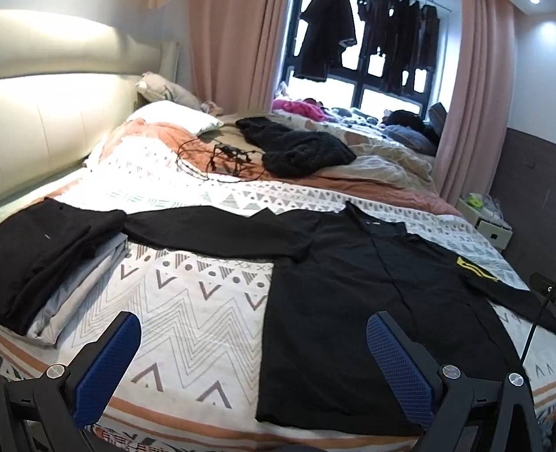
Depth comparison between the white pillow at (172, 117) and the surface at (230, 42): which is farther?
The surface at (230, 42)

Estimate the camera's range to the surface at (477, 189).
1.70 m

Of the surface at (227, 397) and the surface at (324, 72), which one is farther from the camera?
The surface at (324, 72)

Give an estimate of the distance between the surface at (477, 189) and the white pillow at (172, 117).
2.14 m

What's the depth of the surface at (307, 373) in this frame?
0.30 m

